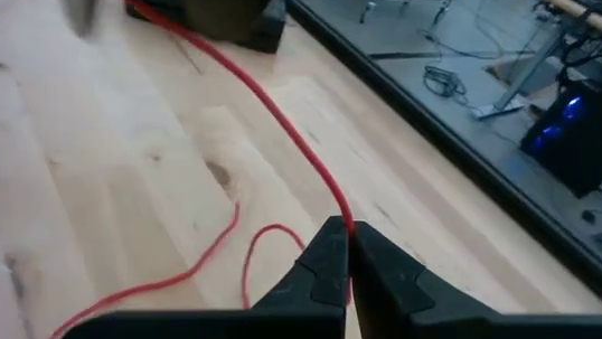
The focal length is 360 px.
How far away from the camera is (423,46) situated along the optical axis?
2.839 meters

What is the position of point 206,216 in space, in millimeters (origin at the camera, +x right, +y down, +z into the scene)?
(-58, 29, 225)

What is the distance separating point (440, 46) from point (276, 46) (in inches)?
117.04

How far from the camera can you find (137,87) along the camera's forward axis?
0.291 metres

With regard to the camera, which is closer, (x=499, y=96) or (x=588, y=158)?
(x=588, y=158)

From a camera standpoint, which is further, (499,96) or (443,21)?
(443,21)

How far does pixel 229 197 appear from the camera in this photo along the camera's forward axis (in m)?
0.242

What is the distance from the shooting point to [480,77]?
2747mm

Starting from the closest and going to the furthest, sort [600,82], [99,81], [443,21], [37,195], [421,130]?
[37,195]
[99,81]
[421,130]
[600,82]
[443,21]

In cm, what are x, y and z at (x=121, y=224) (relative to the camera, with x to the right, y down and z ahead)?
(-10.0, 3.1, 20.5)

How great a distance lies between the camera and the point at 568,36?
6.406 ft

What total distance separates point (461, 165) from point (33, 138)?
0.347 metres

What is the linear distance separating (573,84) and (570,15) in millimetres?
384

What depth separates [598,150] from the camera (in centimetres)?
182.0

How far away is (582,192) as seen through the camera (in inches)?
76.00

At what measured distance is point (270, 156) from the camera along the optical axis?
283 mm

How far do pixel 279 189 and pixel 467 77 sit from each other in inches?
110.31

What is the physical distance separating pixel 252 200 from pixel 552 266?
0.835 ft

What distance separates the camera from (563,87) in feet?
6.621

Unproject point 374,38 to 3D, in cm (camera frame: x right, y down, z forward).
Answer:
(53.4, -95.0, 261.3)

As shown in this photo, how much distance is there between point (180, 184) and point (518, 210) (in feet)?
0.945

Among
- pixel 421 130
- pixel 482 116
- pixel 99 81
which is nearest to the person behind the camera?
pixel 99 81

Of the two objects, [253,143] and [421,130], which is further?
[421,130]
